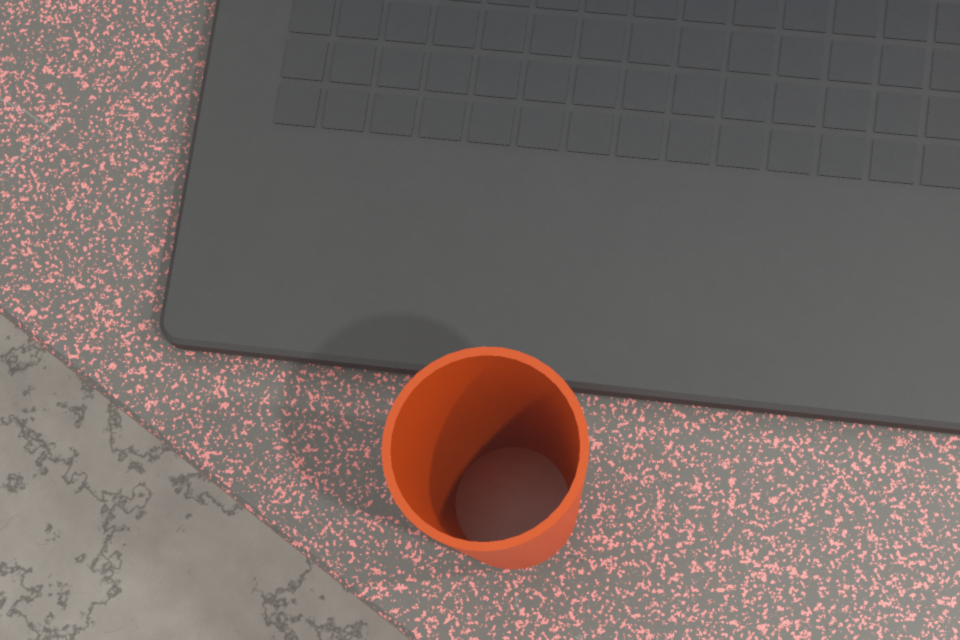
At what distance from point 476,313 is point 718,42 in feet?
0.458

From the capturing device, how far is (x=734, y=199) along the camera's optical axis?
882 millimetres

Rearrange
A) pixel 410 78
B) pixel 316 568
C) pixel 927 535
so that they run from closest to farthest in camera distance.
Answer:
pixel 927 535, pixel 410 78, pixel 316 568

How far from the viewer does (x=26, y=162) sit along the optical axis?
0.929 m

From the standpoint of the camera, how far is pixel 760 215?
0.879 meters

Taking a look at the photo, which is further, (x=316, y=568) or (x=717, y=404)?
(x=316, y=568)

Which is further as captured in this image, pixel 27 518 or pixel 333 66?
pixel 27 518

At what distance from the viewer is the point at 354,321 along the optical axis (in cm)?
88.5

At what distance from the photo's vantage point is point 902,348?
2.820ft

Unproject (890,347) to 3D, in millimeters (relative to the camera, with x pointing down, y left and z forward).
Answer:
(10, -150, 860)

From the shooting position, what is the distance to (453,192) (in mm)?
894

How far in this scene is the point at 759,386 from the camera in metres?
0.862

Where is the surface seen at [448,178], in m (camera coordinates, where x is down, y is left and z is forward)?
(-0.054, 0.012, 0.896)

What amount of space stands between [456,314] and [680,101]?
0.386 feet

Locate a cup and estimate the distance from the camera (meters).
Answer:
(488,455), 0.874 meters

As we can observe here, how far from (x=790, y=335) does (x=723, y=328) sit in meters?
0.025

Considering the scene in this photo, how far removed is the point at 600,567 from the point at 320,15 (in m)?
0.241

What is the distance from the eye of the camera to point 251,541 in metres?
1.613
